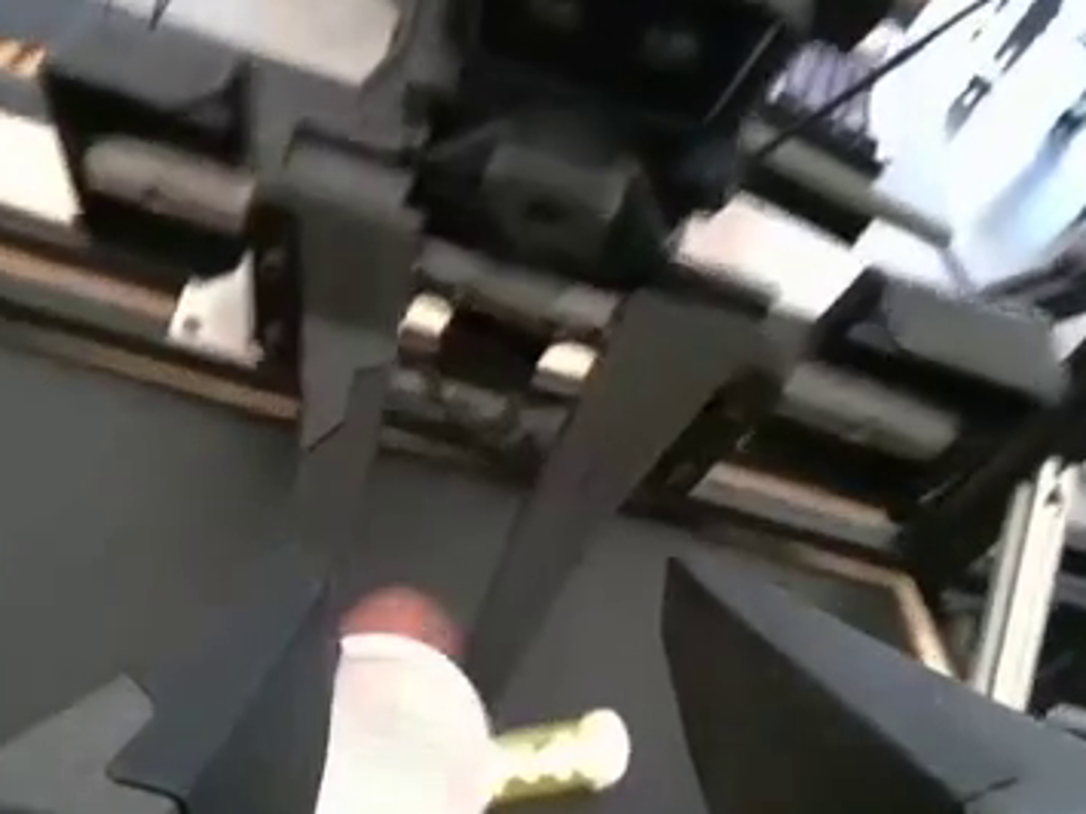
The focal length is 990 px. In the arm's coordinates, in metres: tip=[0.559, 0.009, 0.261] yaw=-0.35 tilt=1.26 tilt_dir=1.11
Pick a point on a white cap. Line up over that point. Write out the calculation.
White cap: at (408, 772)
Where the gripper would land: below the picture
Error right in the picture ≈ -0.008 m
Error up in the picture ≈ -0.018 m, ignoring height (the point only appears above the landing spot because of the viewpoint)
Picture right, in the arm's axes = (cos(yaw), sin(yaw)) = (cos(-0.35), sin(-0.35)) = (0.939, -0.343)
Picture up, in the arm's axes = (-sin(yaw), cos(yaw)) = (0.343, 0.939)
Move = error right × picture right + error up × picture up = -0.008 × (0.939, -0.343) + (-0.018) × (0.343, 0.939) = (-0.014, -0.014) m
New position = tip + move = (0.559, 0.009) + (-0.014, -0.014) = (0.545, -0.005) m
Length of the move = √((-0.014)² + (-0.014)²) = 0.01980 m
Already lined up (within 0.02 m)? 0.01980 < 0.02, so yes
